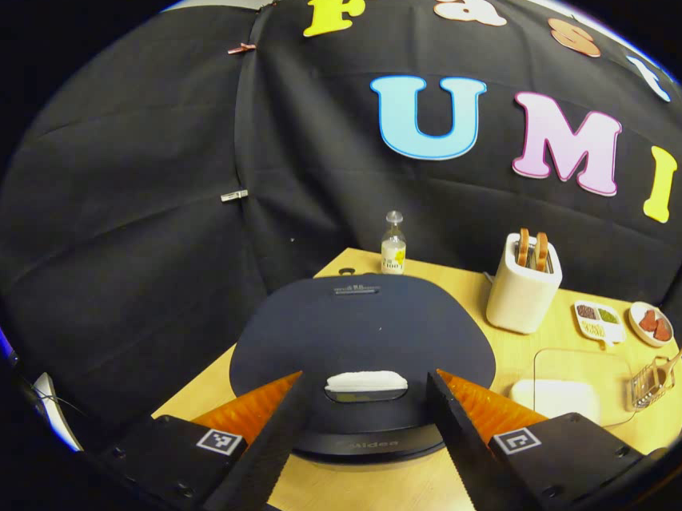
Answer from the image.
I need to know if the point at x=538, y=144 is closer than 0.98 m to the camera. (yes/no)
yes
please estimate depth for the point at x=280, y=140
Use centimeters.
Around 79.1 cm.
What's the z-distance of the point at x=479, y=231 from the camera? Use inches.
25.1 in.
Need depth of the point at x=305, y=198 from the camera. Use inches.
The point at x=305, y=198 sits about 33.2 in away.
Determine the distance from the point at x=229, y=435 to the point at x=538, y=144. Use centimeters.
I'd say 79.8 cm.
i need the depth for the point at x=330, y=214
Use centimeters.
Depth: 83.0 cm.
